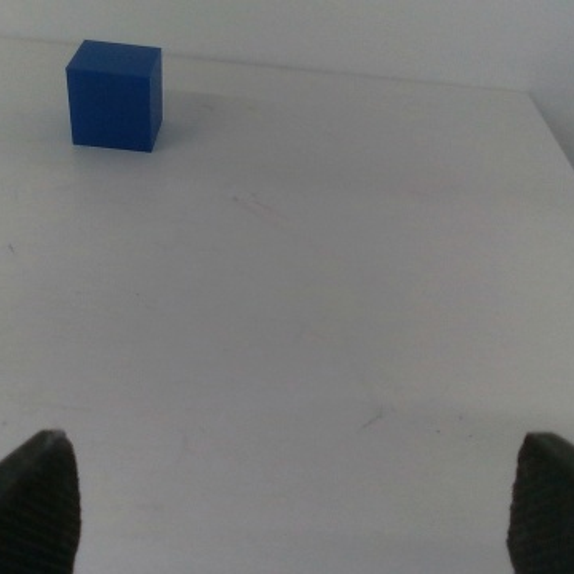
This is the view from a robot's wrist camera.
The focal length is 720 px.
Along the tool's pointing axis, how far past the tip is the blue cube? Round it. 14 inches
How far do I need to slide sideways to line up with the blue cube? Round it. left by 4 inches
